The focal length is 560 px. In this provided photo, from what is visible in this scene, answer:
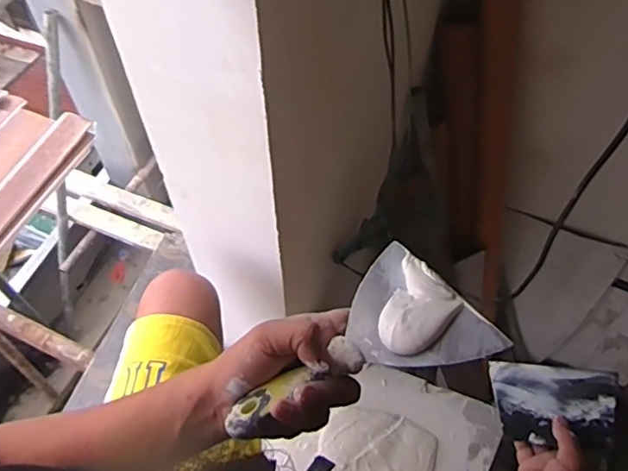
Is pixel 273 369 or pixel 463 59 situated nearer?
pixel 273 369

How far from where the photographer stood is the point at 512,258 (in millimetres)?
2155

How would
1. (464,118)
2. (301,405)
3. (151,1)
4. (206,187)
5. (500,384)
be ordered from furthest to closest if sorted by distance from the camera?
1. (464,118)
2. (206,187)
3. (500,384)
4. (151,1)
5. (301,405)

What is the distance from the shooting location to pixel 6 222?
1494 millimetres

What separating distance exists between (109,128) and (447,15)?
6.000 feet

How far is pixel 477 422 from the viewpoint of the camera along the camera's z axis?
108.3 cm

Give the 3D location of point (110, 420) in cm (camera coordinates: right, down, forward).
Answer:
(-15.5, 14.1, 43.4)

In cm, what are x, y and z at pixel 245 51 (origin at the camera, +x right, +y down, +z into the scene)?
(-6.5, -17.7, 53.9)

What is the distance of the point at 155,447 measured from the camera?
43.4 cm

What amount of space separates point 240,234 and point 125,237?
6.713ft

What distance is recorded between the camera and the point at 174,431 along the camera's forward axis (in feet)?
1.43

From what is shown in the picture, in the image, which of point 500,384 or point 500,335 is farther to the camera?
point 500,384

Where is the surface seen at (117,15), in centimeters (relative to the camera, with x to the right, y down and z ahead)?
(-20.0, -22.4, 57.9)

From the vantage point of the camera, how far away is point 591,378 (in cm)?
68.0

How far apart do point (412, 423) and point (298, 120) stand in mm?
629

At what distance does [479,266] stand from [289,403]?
183.3cm

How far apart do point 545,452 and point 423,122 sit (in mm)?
1038

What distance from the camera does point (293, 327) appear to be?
1.349ft

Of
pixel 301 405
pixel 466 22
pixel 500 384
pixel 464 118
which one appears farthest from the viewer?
pixel 464 118

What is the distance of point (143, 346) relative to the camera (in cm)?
74.2

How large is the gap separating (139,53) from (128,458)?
0.41m

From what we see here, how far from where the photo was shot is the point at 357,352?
0.43 metres

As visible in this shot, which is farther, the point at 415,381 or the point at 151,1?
the point at 415,381
